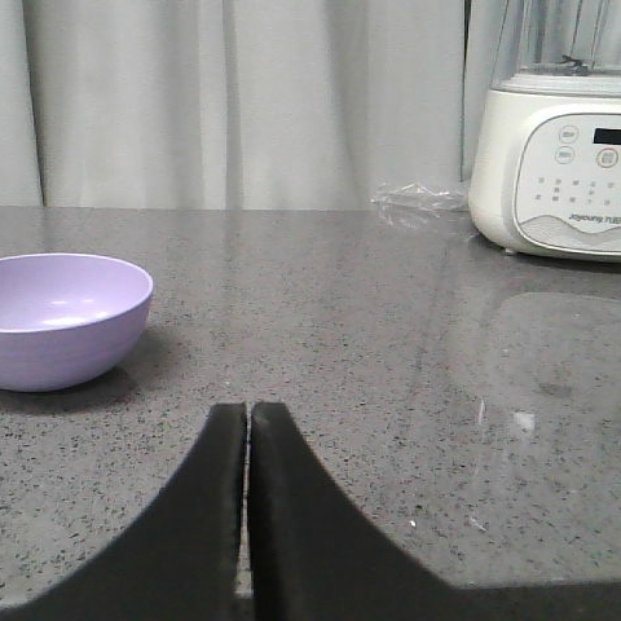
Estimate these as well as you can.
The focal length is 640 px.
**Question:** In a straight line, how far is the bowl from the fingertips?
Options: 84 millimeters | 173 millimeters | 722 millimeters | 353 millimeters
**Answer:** 353 millimeters

